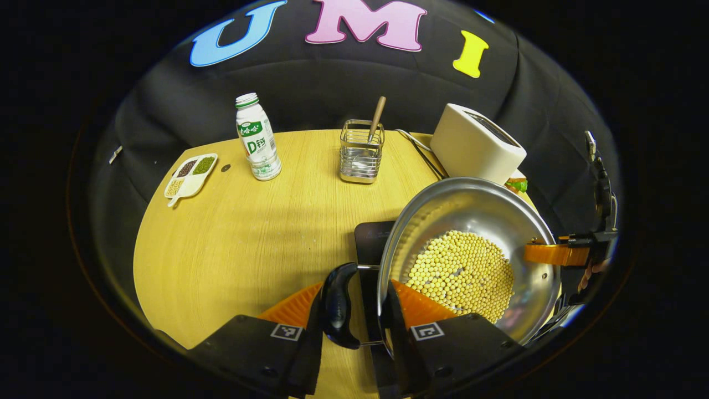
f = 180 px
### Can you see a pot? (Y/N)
Y

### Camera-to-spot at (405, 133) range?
~49.5 centimeters

